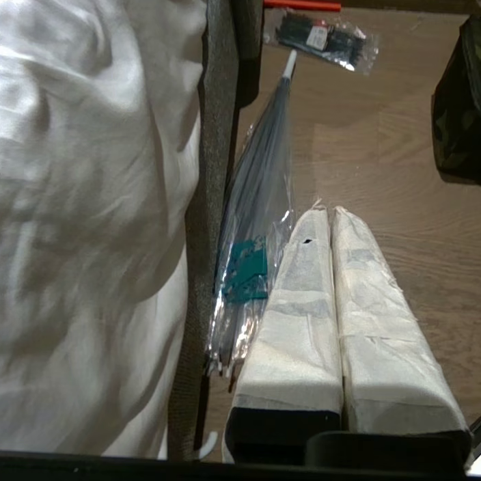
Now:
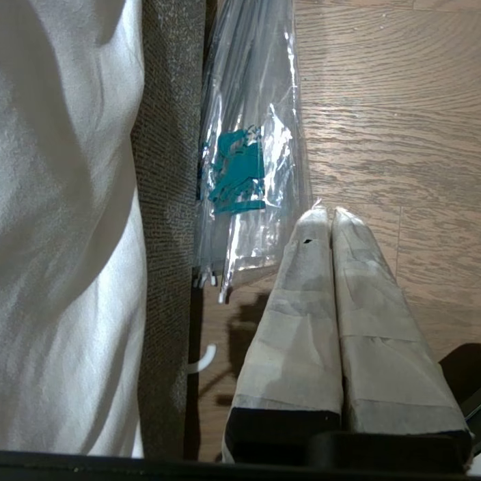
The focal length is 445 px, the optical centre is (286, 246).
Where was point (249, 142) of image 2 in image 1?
[256, 249]
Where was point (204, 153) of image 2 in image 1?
[220, 260]
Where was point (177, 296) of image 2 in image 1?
[195, 357]
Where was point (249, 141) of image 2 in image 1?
[255, 248]
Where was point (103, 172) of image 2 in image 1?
[174, 219]
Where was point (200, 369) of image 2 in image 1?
[201, 456]
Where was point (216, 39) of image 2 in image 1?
[233, 179]
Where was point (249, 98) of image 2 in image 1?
[257, 217]
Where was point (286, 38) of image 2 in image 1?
[285, 180]
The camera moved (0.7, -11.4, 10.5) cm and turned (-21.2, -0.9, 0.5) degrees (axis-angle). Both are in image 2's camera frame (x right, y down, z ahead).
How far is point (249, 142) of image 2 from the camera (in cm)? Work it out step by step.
In image 1: (256, 249)
Lens distortion: small
Without the rotation = (256, 249) rotated by (21.2, 0.9, -0.5) degrees = (261, 77)
Shift in y = 77 - 142 = -65 px
Pixels from centre = 77 - 246 = -169 px
Depth = (focal length * move down - pixels from centre * move ahead) / shift = (445 * (-11.4) - (-169) * 10.5) / (-65) = (-5073 - (-1774.5)) / (-65) = -3298.5 / (-65) = 50.7 cm
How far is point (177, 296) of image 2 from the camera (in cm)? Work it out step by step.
In image 1: (195, 357)
Lens distortion: small
Without the rotation = (195, 357) rotated by (21.2, 0.9, -0.5) degrees = (205, 190)
Shift in y = 190 - 296 = -106 px
Pixels from centre = 190 - 246 = -56 px
Depth = (focal length * move down - pixels from centre * move ahead) / shift = (445 * (-11.4) - (-56) * 10.5) / (-106) = (-5073 - (-588)) / (-106) = -4485 / (-106) = 42.3 cm
